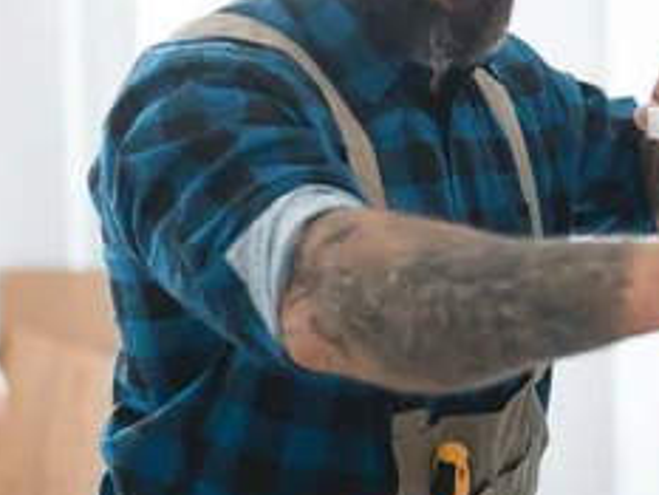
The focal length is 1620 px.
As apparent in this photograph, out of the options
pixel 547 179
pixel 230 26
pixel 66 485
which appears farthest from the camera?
pixel 66 485

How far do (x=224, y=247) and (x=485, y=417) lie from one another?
0.41 metres

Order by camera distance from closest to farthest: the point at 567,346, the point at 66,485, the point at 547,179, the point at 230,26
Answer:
the point at 567,346
the point at 230,26
the point at 547,179
the point at 66,485

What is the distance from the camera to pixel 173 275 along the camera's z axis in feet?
3.07

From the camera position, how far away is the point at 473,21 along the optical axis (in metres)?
1.15

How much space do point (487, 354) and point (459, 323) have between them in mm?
20

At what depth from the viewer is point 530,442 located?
1.34 m

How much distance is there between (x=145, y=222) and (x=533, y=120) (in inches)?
18.4

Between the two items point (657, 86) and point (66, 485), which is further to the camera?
point (66, 485)

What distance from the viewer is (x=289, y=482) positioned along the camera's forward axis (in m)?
1.17

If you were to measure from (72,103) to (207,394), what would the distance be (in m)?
1.92

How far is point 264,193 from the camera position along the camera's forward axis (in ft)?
2.91

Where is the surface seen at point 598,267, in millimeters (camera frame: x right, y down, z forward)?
(126, 9, 759)

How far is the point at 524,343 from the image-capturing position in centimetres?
77

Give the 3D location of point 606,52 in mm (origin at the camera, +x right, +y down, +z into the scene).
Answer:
(486, -342, 2810)

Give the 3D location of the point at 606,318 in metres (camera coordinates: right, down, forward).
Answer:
(0.13, 0.03, 0.75)

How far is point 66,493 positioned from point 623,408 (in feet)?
3.27

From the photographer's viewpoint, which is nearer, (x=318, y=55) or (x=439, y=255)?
(x=439, y=255)

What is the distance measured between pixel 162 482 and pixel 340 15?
36 cm

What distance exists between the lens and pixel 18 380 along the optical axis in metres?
2.95

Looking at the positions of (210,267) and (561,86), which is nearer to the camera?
(210,267)

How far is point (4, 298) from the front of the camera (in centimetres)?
302

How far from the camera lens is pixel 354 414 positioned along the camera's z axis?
117 cm
